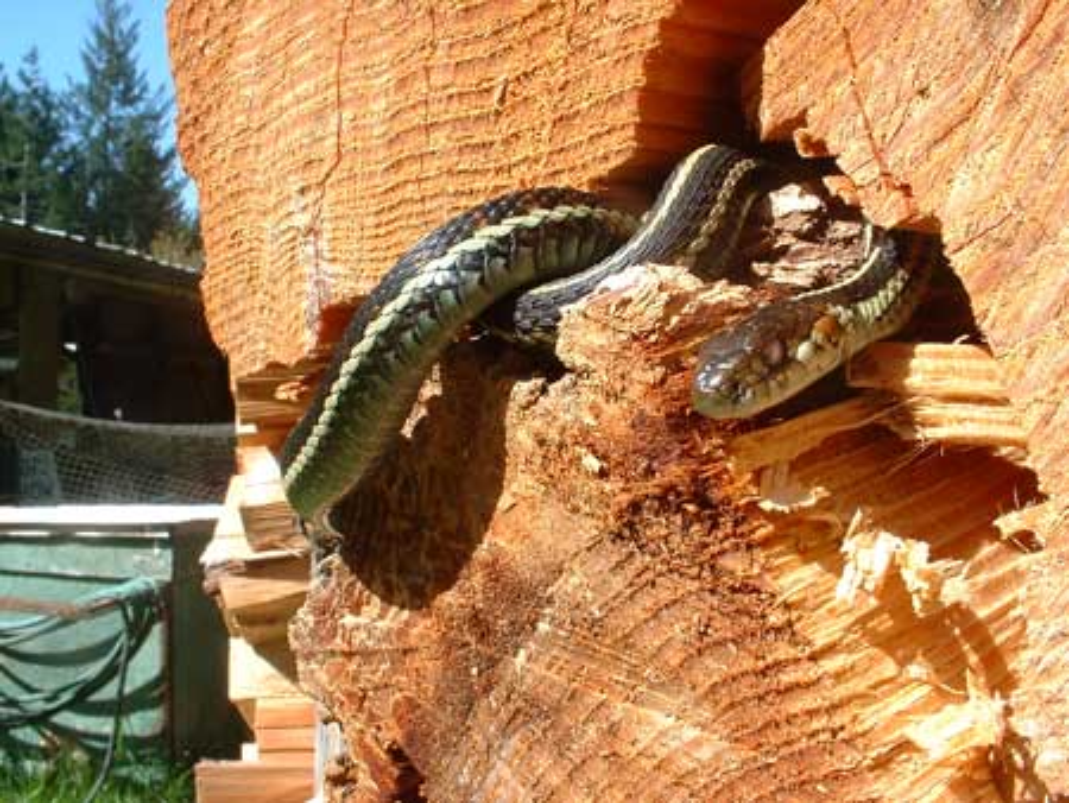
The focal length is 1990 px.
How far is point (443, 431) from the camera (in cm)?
50.9
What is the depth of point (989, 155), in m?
0.381
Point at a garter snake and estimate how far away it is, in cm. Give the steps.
Pixel: (561, 274)
Edges: (329, 369), (894, 241)
Span in pixels = √((894 - 329)² + (369 - 241)²) = 579 px
True span ≈ 14.0 cm
Depth = focal length × true span / span in pixels = 1990 × 14.0 / 579 = 48.1 cm
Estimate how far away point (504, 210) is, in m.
0.480
